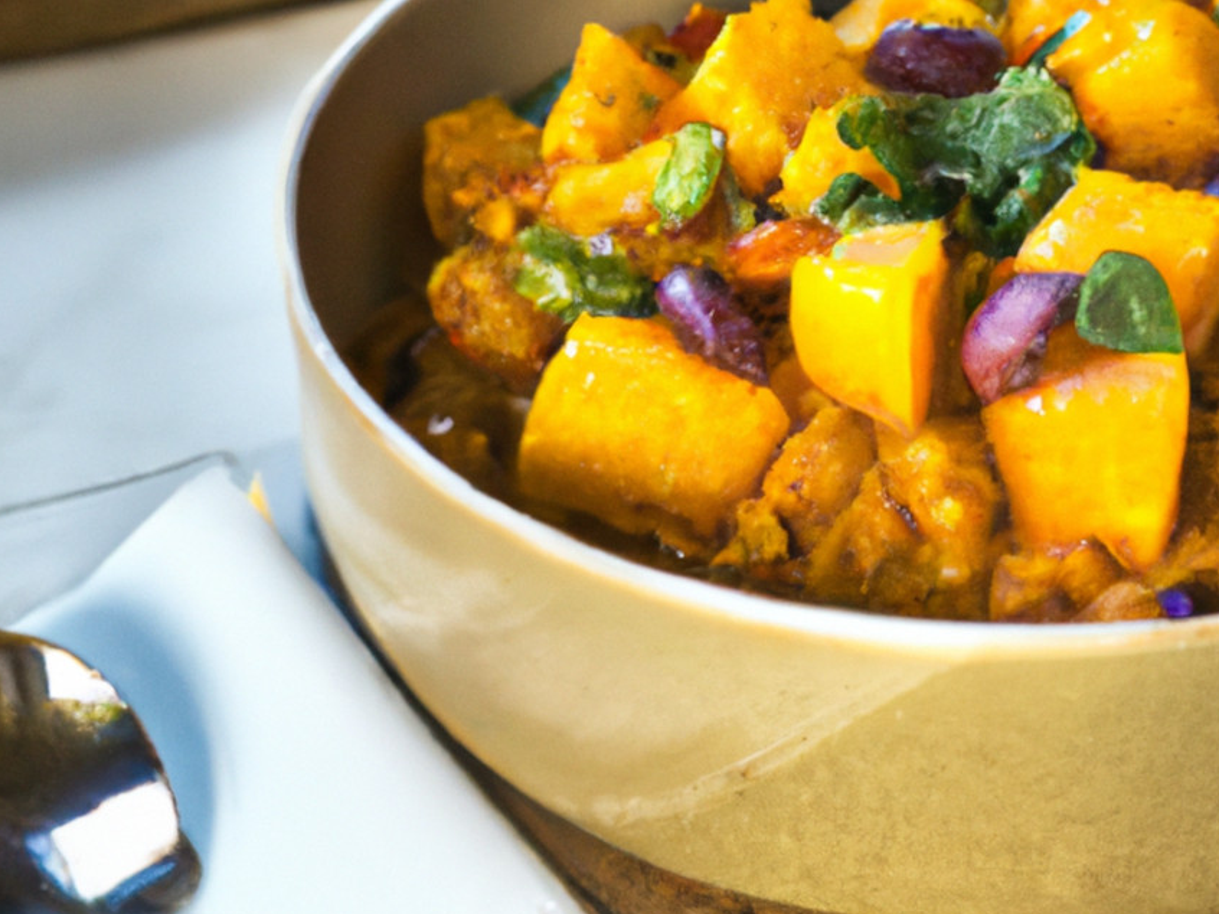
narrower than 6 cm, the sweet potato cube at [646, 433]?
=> yes
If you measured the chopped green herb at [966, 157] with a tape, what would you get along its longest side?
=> about 3.3 cm
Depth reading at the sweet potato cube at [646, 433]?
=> about 32.4 cm
